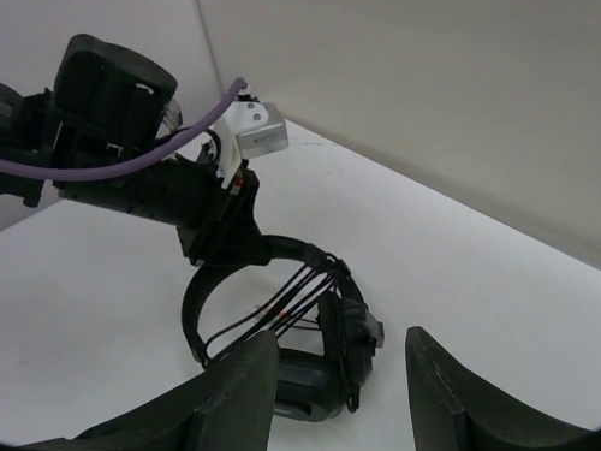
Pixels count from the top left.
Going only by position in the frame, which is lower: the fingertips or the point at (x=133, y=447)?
The point at (x=133, y=447)
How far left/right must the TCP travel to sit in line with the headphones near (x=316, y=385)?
Left 29 mm
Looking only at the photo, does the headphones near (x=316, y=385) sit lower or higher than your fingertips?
Lower
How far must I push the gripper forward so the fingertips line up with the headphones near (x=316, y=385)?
Roughly 104 mm
